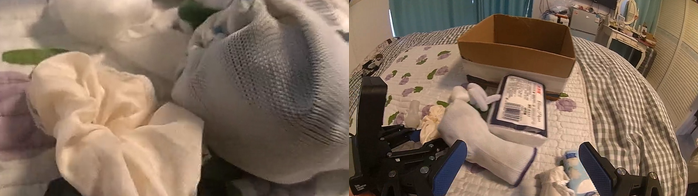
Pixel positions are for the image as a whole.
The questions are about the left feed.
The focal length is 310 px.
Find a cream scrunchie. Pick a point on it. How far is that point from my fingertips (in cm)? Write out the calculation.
Where the fingertips would meet: at (132, 157), depth ≈ 13.1 cm
Cream scrunchie: at (117, 126), depth ≈ 10.4 cm
Forward = object depth - fingertip depth = 10.4 - 13.1 = -2.7 cm
Right of the fingertips ≈ -0.5 cm
Down from the fingertips ≈ -1.8 cm
Distance = sqrt(forward^2 + right^2 + down^2) = sqrt((-2.7)^2 + (-0.5)^2 + (-1.8)^2) = 3.3 cm
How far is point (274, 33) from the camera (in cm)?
8.5
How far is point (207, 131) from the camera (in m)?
0.105
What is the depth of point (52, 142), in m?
0.122
